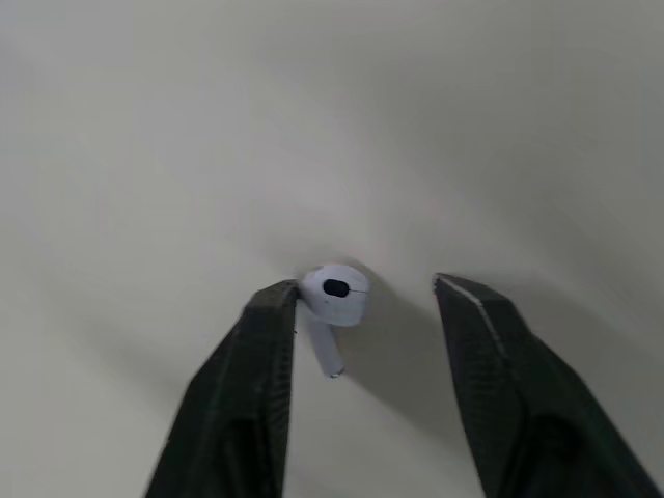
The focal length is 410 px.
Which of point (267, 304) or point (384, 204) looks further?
point (384, 204)

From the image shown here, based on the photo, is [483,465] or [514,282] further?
[514,282]

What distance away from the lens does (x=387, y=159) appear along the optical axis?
0.344 ft

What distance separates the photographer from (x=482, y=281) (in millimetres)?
106

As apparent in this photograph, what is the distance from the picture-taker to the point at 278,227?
111mm

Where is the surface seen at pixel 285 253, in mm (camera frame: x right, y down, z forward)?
(-13, 2, 111)

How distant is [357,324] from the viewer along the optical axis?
109mm

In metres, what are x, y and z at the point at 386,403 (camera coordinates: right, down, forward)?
(0.014, 0.044, 0.112)

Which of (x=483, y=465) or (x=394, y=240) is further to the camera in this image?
(x=394, y=240)

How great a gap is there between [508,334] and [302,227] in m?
0.060

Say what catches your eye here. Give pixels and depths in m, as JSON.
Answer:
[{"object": "earbud", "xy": [334, 288], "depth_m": 0.108}]

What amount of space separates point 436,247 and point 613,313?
0.158 feet

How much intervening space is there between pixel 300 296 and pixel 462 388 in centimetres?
4.8

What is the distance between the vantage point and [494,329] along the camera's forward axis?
0.231 feet

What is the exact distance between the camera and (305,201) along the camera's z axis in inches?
4.29

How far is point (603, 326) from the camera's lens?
103 mm

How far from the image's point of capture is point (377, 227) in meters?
0.107

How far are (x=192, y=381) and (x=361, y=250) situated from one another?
5.6 centimetres
